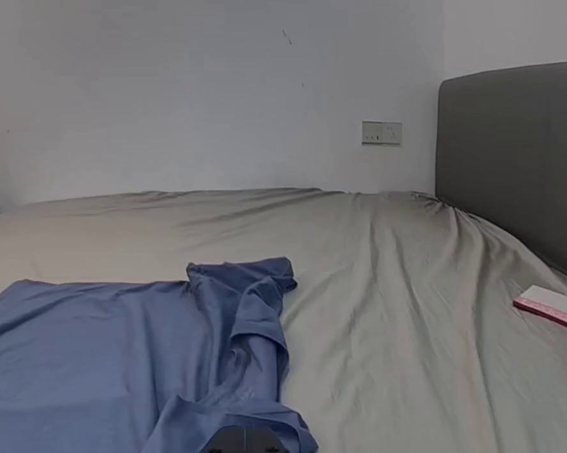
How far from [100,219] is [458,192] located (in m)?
1.304

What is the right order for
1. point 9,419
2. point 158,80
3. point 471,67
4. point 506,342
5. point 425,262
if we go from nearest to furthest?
point 9,419, point 506,342, point 425,262, point 471,67, point 158,80

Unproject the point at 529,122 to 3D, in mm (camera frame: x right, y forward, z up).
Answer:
(670, 837, 301)

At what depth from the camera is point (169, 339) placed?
47.5 centimetres

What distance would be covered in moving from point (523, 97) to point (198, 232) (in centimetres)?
98.9

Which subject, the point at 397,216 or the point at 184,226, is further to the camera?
the point at 397,216

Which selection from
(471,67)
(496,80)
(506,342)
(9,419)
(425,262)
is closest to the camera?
(9,419)

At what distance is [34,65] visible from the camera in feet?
4.432

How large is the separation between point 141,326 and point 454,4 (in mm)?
1615

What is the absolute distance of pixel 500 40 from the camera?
1.000 meters

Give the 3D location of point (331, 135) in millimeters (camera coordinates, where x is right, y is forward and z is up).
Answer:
(202, 1510, 387)

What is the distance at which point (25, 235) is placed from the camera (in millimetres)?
997

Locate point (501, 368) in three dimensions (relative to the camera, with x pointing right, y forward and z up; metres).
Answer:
(0.301, 0.415, -0.180)

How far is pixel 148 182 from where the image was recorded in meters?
1.533

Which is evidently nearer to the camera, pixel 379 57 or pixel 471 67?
pixel 471 67

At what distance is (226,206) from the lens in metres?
1.254

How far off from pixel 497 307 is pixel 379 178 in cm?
104.5

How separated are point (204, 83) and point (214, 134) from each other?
22.3 centimetres

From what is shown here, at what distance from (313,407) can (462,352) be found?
239 millimetres

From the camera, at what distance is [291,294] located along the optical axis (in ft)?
2.068

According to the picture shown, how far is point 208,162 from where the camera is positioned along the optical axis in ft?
4.995

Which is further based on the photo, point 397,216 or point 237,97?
point 237,97

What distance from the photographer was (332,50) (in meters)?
1.415
